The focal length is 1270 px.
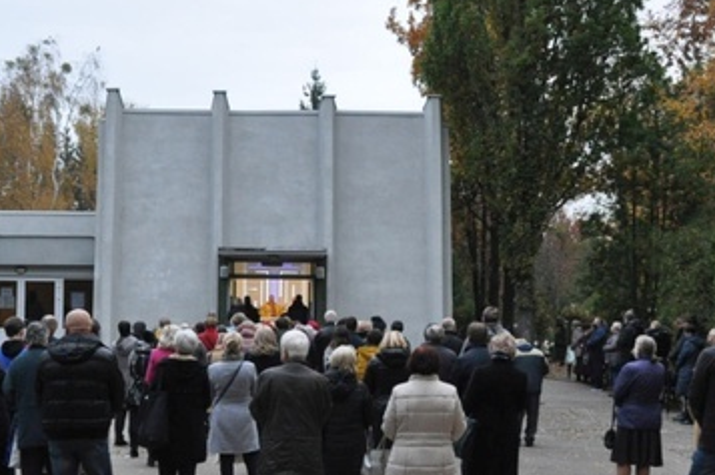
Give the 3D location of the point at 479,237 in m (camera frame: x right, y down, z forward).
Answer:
(4.43, 0.02, 46.81)

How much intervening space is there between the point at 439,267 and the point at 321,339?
15.8m

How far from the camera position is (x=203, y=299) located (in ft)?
112

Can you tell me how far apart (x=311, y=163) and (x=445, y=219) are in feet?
13.1

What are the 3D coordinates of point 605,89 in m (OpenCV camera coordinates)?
(7.94, -4.73, 41.86)

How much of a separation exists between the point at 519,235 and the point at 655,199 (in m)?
6.09

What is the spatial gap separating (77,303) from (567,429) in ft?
65.8

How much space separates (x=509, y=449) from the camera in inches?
465

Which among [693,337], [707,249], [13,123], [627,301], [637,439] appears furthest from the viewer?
[13,123]

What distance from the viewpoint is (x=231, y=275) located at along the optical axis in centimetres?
3361

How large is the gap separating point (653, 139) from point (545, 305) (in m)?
22.7

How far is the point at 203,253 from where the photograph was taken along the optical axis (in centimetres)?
3447

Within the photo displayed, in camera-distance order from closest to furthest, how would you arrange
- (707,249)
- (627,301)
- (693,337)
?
(693,337), (707,249), (627,301)

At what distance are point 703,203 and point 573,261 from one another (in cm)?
3492

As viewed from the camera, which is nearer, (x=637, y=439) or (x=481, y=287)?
(x=637, y=439)

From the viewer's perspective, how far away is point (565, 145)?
41.7m

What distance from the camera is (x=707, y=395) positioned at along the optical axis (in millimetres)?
9772

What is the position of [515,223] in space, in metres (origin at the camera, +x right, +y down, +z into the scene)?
(5.05, -0.43, 41.36)

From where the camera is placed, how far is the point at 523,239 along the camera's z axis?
1628 inches

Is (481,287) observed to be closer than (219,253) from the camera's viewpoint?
No

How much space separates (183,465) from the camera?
1133cm

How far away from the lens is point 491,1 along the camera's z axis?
41.6 m
